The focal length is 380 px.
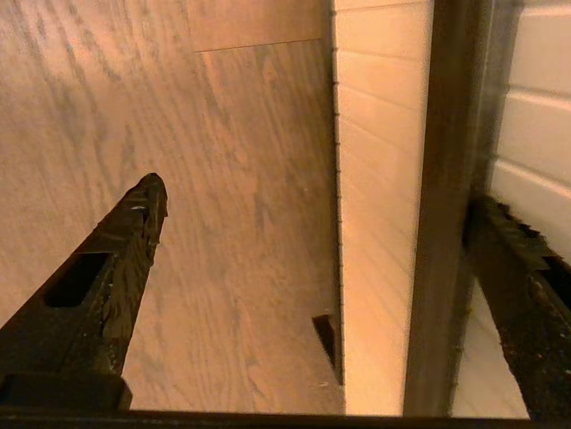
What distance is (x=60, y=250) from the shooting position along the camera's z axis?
14.98 inches

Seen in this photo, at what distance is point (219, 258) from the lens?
1.410 ft

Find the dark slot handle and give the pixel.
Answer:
(326, 335)

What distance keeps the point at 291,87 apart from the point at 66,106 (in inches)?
8.18

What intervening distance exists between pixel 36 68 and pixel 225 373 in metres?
0.402

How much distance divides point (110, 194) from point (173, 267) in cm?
10.4

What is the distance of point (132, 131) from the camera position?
1.165ft

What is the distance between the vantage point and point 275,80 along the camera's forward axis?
1.217ft

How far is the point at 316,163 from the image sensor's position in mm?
415

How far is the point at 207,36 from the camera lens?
1.122ft

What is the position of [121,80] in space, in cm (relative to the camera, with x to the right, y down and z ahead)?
(-14.7, -12.0, 33.7)

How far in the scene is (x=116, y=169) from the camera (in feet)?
1.196

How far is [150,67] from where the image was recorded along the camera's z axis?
33.9 centimetres

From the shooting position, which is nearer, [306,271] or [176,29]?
[176,29]

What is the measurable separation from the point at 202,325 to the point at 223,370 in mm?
81

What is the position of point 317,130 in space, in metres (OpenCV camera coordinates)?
(0.033, -0.087, 0.401)
